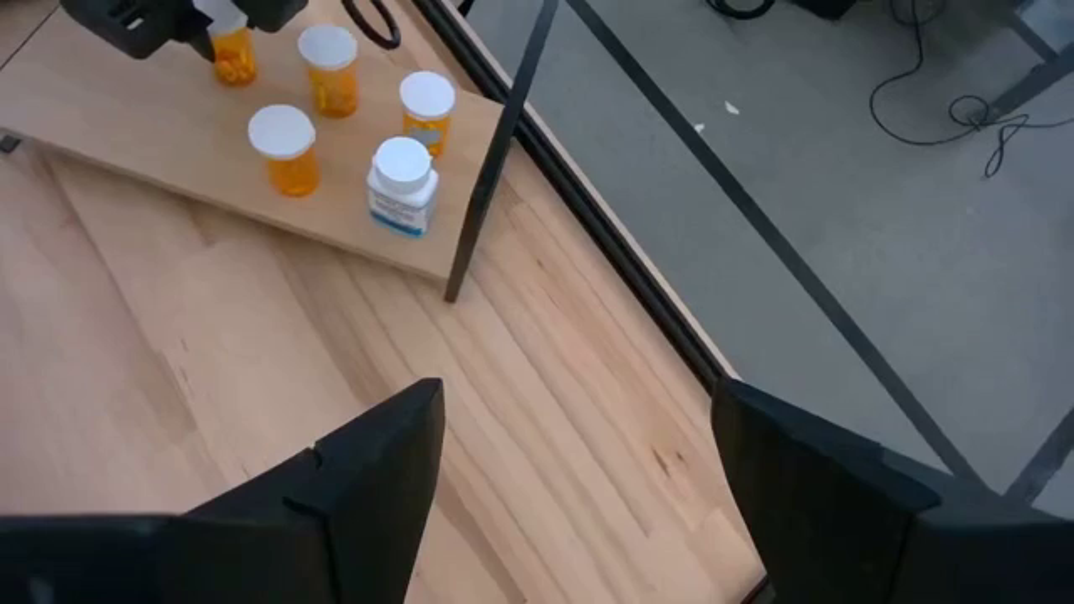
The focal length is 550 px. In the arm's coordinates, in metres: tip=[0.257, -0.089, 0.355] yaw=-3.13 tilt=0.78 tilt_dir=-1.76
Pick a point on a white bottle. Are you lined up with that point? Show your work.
White bottle: pixel (405, 178)
Spot straight below the gripper: (457, 500)
Error right in the picture ≈ -0.060 m
Error up in the picture ≈ 0.211 m
Picture right, in the arm's axes = (cos(yaw), sin(yaw)) = (cos(-3.13), sin(-3.13)) = (-1.000, -0.012)
Picture up, in the arm's axes = (-sin(yaw), cos(yaw)) = (0.012, -1.000)
Move = error right · picture right + error up · picture up = -0.060 · (-1.000, -0.012) + 0.211 · (0.012, -1.000) = (0.063, -0.210) m
New position = tip + move = (0.257, -0.089) + (0.063, -0.210) = (0.320, -0.299) m
Distance to move = √(0.063² + (-0.210)²) = 0.219 m
Lined up (within 0.02 m)? 0.219 ≥ 0.02, so no
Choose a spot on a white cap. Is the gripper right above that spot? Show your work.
White cap: pixel (281, 131)
Spot straight below the gripper: (457, 500)
Error right in the picture ≈ -0.153 m
Error up in the picture ≈ 0.248 m
Picture right, in the arm's axes = (cos(yaw), sin(yaw)) = (cos(-3.13), sin(-3.13)) = (-1.000, -0.012)
Picture up, in the arm's axes = (-sin(yaw), cos(yaw)) = (0.012, -1.000)
Move = error right · picture right + error up · picture up = -0.153 · (-1.000, -0.012) + 0.248 · (0.012, -1.000) = (0.156, -0.246) m
New position = tip + move = (0.257, -0.089) + (0.156, -0.246) = (0.413, -0.335) m
Distance to move = √(0.156² + (-0.246)²) = 0.291 m
Lined up (within 0.02 m)? 0.291 ≥ 0.02, so no
